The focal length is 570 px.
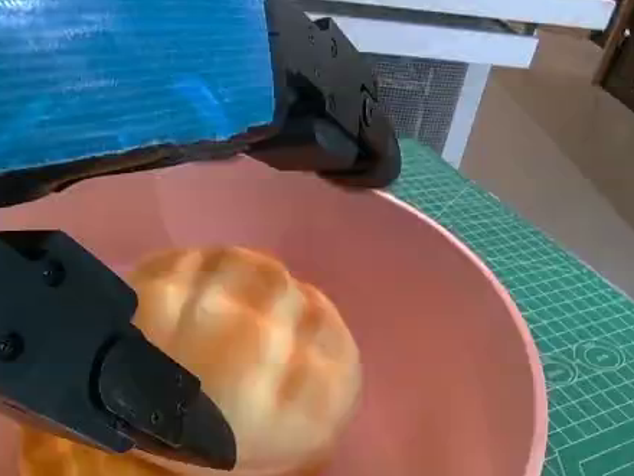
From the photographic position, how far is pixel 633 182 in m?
2.401

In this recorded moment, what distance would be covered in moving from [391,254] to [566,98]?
129.74 inches

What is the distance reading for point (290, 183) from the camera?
0.820 ft

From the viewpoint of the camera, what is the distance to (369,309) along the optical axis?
9.53 inches

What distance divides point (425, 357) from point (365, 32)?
0.859 metres

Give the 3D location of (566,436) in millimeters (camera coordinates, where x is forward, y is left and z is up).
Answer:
(265, -113, -90)

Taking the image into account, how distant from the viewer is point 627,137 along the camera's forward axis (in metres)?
2.781

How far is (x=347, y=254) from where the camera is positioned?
24.9cm

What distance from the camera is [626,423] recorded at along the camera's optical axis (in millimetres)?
277

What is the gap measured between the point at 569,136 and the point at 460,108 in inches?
67.30

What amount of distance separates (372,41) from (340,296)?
2.720 ft

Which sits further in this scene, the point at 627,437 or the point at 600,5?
the point at 600,5

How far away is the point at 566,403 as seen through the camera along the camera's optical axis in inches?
11.11

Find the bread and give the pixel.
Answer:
(252, 357)

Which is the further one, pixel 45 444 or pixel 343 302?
pixel 343 302

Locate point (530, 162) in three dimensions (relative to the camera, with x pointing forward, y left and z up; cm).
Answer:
(244.8, -90.2, 32.2)

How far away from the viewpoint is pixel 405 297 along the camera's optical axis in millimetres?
229
